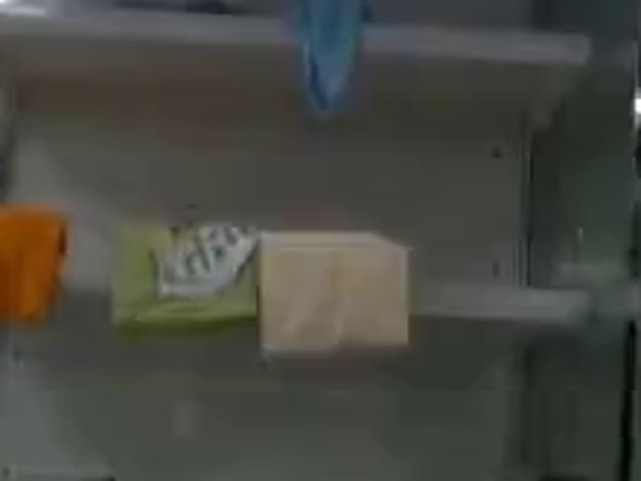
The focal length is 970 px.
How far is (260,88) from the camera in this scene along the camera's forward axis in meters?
1.498

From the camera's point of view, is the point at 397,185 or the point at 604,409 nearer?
the point at 604,409

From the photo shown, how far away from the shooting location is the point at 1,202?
1643mm

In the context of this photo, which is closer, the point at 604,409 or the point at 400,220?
the point at 604,409

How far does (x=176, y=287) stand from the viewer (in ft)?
4.011

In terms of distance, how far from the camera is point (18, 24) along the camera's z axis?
1317 mm

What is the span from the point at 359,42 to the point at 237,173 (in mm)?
428

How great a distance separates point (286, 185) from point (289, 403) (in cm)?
36.6

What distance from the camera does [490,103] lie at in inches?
58.84

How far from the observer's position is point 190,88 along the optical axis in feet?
4.994

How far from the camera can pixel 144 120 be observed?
1.658 meters

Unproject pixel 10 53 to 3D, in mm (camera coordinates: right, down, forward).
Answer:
(-457, -273, 1419)

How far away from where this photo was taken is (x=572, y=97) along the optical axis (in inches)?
55.30

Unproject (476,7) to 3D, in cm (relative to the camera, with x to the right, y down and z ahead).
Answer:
(26.5, -39.6, 168.4)

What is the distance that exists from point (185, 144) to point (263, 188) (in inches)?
6.08

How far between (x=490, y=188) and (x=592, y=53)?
1.210 feet

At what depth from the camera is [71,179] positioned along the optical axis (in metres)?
1.651

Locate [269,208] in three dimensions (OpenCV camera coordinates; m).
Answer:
(-0.088, -0.053, 1.640)

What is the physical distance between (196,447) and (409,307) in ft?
1.738

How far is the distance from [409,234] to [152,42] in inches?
21.74
